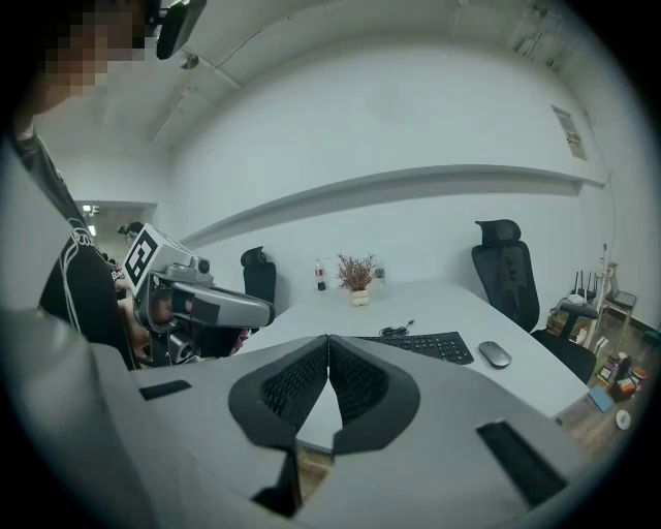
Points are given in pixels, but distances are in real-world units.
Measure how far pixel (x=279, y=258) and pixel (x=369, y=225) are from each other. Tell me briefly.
Pixel (x=279, y=258) and pixel (x=369, y=225) are 79.1 cm apart.
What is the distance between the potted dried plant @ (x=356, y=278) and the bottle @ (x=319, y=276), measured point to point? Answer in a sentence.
A string stretched from the potted dried plant @ (x=356, y=278) to the bottle @ (x=319, y=276) would measure 45.2 cm.
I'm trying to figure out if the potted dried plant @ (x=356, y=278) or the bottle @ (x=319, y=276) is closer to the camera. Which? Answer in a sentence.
Between the potted dried plant @ (x=356, y=278) and the bottle @ (x=319, y=276), the lens is nearest to the potted dried plant.
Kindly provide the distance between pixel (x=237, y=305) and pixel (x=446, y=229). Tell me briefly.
Pixel (x=237, y=305) and pixel (x=446, y=229) are 120.4 cm apart.
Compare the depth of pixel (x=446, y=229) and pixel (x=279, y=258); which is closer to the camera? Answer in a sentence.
Of pixel (x=446, y=229) and pixel (x=279, y=258), the shallower in depth is pixel (x=446, y=229).
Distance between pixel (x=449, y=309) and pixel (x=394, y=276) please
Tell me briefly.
As the crow flies, pixel (x=449, y=309) to pixel (x=394, y=276) is 52.5 cm.
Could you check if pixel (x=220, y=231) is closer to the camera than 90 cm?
no
